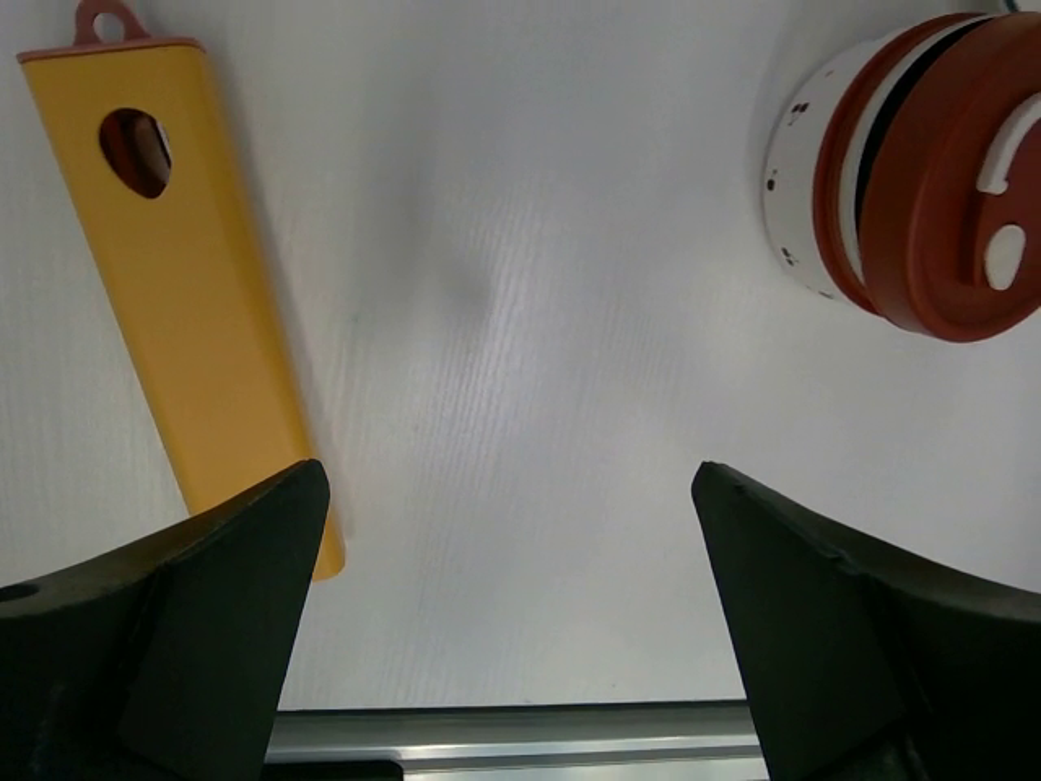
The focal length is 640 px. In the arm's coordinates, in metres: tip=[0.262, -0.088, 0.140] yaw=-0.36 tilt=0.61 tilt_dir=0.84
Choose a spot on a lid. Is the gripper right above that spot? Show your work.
Lid: pixel (952, 215)
Going straight down, the gripper lands at: (443, 353)
Offset right in the picture ≈ 0.168 m
Offset up in the picture ≈ 0.060 m
Picture right, in the arm's axes = (cos(yaw), sin(yaw)) = (cos(-0.36), sin(-0.36)) = (0.936, -0.352)
Picture up, in the arm's axes = (-sin(yaw), cos(yaw)) = (0.352, 0.936)
Move = offset right * picture right + offset up * picture up = 0.168 * (0.936, -0.352) + 0.060 * (0.352, 0.936) = (0.178, -0.003) m
Goal = tip + move = (0.262, -0.088) + (0.178, -0.003) = (0.440, -0.091) m
Distance to move = sqrt(0.178^2 + (-0.003)^2) = 0.178 m
Lined up (within 0.02 m)? 0.178 >= 0.02, so no
